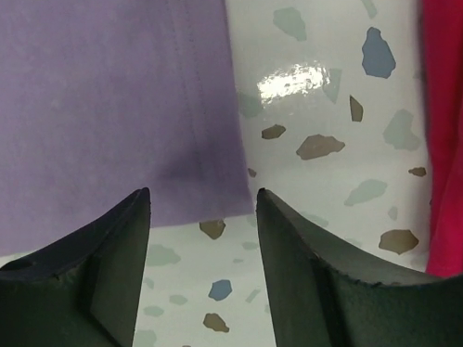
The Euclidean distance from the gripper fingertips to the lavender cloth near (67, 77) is 7 cm.
